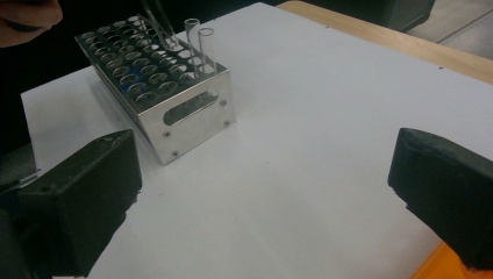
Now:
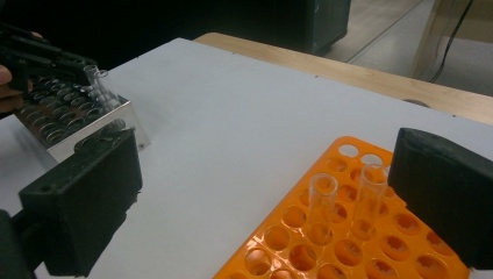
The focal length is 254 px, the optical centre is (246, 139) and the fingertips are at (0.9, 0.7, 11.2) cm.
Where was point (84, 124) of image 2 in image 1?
[176, 91]
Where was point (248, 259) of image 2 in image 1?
out of view
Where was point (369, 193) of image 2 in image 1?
out of view
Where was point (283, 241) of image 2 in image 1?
out of view
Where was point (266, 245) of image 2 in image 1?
out of view
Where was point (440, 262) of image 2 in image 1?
out of view
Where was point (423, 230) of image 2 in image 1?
out of view
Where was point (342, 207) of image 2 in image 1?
out of view
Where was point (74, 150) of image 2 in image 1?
[163, 119]
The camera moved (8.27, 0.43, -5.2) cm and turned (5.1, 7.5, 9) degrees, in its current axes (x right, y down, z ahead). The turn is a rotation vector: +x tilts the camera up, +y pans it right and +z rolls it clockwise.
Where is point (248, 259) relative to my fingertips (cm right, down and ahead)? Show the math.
Match in image 1: out of view, so can't triangulate
Depth ≈ 17.9 cm
Right of the camera = (x - centre x) · depth / focal length = (248 - 246) · 17.9 / 254 = 0.1 cm
Down from the camera = (y - centre y) · depth / focal length = (259 - 139) · 17.9 / 254 = 8.5 cm
From the fingertips = (right, down, depth) - fingertips = (0.1, 8.5, 17.9) - (0.9, 0.7, 11.2) = (-0.8, 7.8, 6.7) cm
Would the fingertips close on that exact spot? no
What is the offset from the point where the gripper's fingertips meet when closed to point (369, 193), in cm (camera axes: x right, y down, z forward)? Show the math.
Match in image 1: out of view, so can't triangulate
Depth ≈ 14.5 cm
Right of the camera = (x - centre x) · depth / focal length = (369 - 246) · 14.5 / 254 = 7.0 cm
Down from the camera = (y - centre y) · depth / focal length = (193 - 139) · 14.5 / 254 = 3.1 cm
From the fingertips = (right, down, depth) - fingertips = (7.0, 3.1, 14.5) - (0.9, 0.7, 11.2) = (6.1, 2.4, 3.3) cm
Would the fingertips close on that exact spot? no
